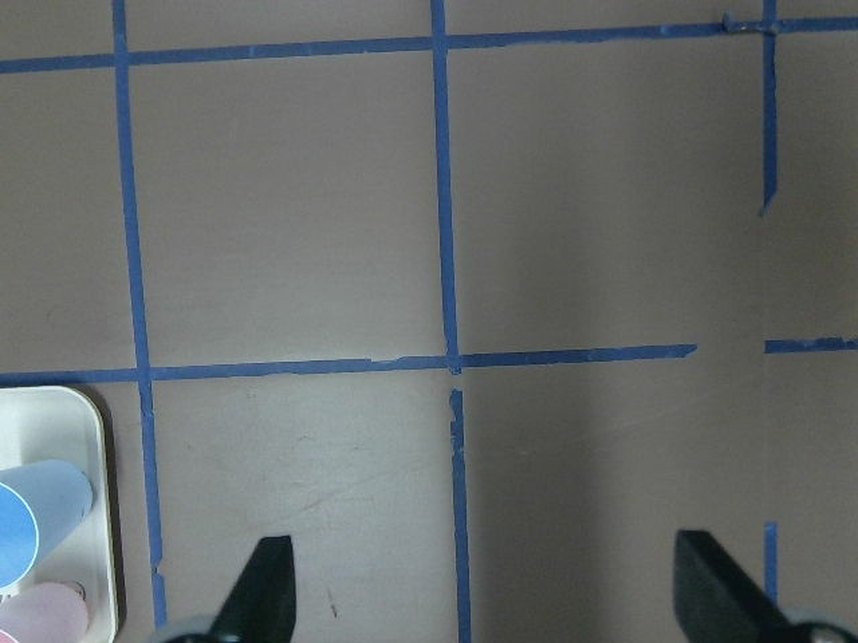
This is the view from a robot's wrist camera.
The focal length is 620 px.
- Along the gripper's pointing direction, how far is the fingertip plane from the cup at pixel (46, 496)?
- Approx. 10.0 inches
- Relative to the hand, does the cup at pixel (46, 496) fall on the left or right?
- Left
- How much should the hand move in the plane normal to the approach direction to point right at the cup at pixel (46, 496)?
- 11.0 inches left / 3.6 inches down
